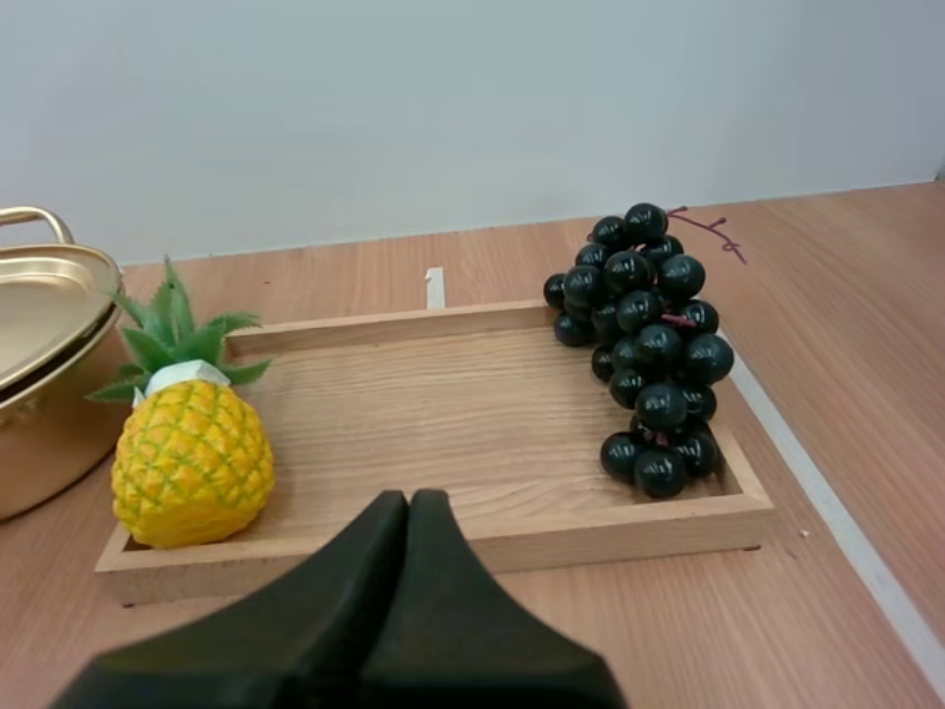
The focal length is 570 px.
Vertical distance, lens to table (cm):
21.1
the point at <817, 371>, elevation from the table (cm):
0.0
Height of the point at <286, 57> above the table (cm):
14.0
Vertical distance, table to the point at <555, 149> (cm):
5.7
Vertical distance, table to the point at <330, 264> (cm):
0.0
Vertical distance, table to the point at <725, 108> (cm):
7.5
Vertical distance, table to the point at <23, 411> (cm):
5.8
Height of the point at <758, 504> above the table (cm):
2.4
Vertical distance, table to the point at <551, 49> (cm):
12.7
